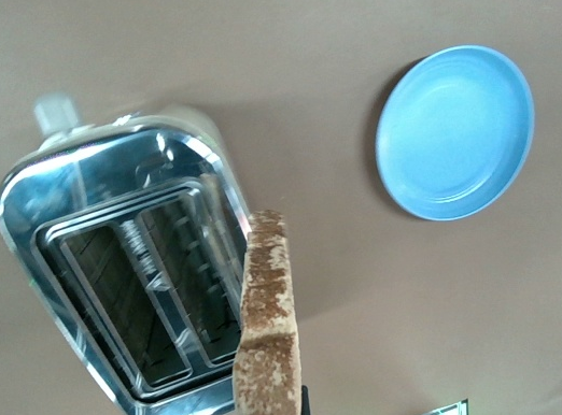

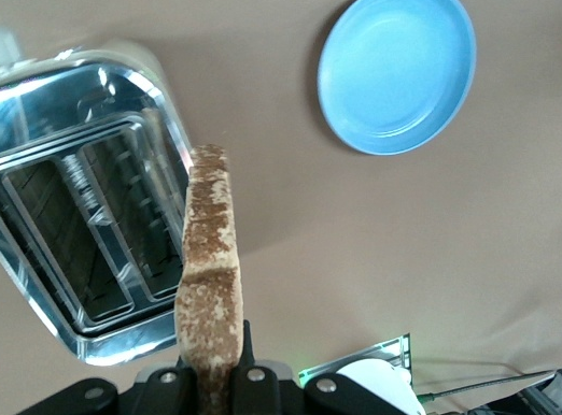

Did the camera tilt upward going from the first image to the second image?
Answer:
No.
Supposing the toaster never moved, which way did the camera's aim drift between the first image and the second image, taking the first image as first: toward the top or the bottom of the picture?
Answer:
The bottom.
